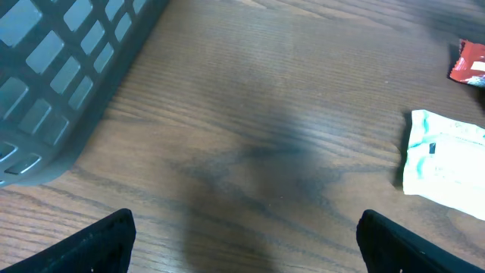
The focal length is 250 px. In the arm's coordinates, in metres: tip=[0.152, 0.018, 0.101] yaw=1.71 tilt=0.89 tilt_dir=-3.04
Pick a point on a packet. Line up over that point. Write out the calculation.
Packet: pixel (443, 177)
Where the gripper would land: (236, 238)
Error right in the picture ≈ 0.175 m
Error up in the picture ≈ 0.048 m
Picture right, in the arm's axes = (cos(yaw), sin(yaw)) = (cos(1.71), sin(1.71)) = (-0.139, 0.990)
Picture up, in the arm's axes = (-sin(yaw), cos(yaw)) = (-0.990, -0.139)
Move = error right × picture right + error up × picture up = 0.175 × (-0.139, 0.990) + 0.048 × (-0.990, -0.139) = (-0.072, 0.167) m
Target = tip + move = (0.152, 0.018) + (-0.072, 0.167) = (0.080, 0.185) m
Length of the move = √((-0.072)² + 0.167²) = 0.182 m
Lined up already (within 0.02 m)? 0.182 ≥ 0.02, so no
